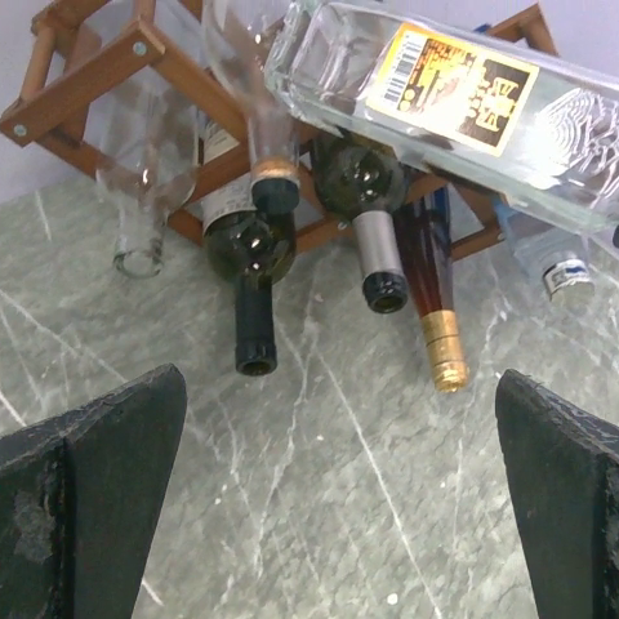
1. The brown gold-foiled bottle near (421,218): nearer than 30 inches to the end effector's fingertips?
yes
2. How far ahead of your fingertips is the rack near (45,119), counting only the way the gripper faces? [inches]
The rack near (45,119) lies ahead of the gripper tips, along the gripper axis, by 9.4 inches.
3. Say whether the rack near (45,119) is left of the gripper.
yes
